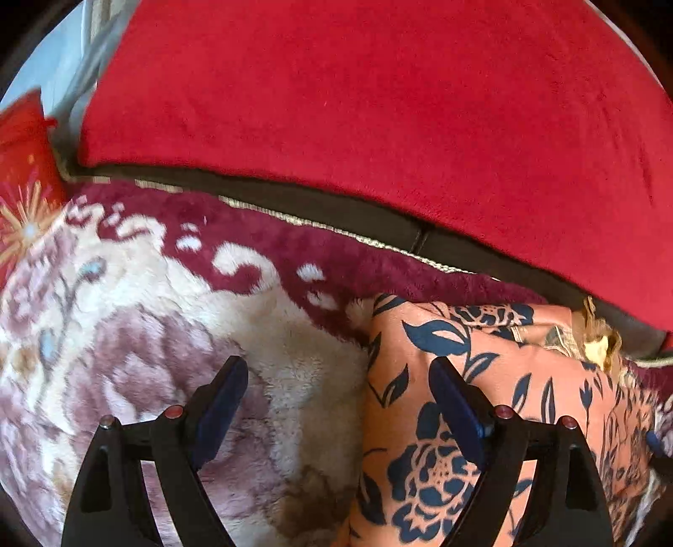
i need the depth for point (170, 423)
Give it in millimeters.

61

Depth check: which is nearer the camera, the plush floral blanket near (176, 320) or point (157, 154)?

plush floral blanket near (176, 320)

Can you estimate how far the red fleece throw near (378, 118) is from the plush floral blanket near (176, 320) in millimeters?

212

Does point (235, 437) or the red fleece throw near (378, 118) sit farther from the camera?

red fleece throw near (378, 118)

Relative to point (280, 503), how far back does point (234, 319) sit in millimeters?

48

